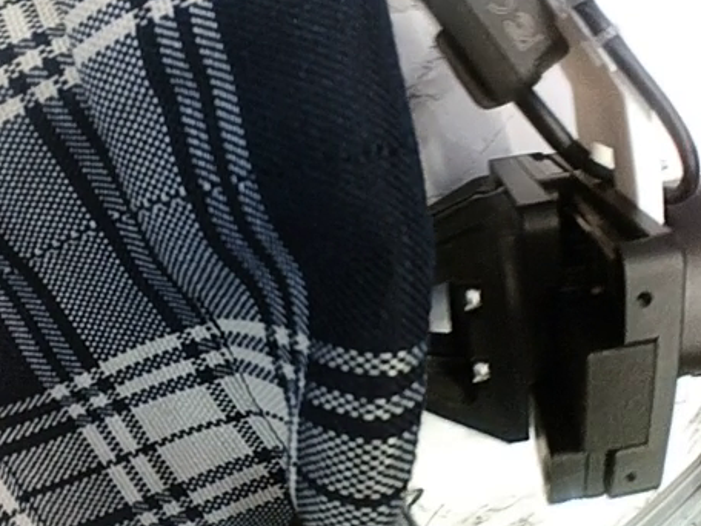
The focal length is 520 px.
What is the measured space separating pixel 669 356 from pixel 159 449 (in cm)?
13.5

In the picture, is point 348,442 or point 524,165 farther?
point 524,165

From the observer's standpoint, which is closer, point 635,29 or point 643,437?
point 643,437

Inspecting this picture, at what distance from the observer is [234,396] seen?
142 millimetres

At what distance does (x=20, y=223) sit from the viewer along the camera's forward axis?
126 mm

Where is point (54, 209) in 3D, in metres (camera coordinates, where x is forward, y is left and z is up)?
(0.127, 0.081, 0.014)

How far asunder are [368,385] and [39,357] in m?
0.114

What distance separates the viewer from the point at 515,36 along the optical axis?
98mm

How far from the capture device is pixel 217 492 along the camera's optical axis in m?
0.143

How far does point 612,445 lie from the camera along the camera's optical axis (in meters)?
0.097

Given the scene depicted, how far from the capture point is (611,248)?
0.306 feet

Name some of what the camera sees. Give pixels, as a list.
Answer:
- plaid (145, 223)

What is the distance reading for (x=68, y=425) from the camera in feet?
0.439

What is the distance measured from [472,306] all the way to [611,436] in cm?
4.6

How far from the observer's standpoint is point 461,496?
0.698ft

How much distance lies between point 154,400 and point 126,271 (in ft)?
0.125

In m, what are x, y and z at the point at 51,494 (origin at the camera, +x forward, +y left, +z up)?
(0.131, 0.092, -0.072)
